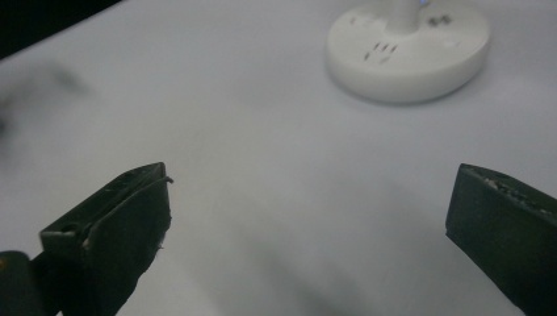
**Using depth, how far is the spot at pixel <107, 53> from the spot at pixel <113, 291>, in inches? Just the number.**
15.7

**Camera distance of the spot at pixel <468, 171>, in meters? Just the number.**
0.079

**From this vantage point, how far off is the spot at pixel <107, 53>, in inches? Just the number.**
14.7

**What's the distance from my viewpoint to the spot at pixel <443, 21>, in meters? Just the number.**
0.212

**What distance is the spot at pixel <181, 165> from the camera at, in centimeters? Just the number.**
21.5

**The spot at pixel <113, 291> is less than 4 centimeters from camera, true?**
no

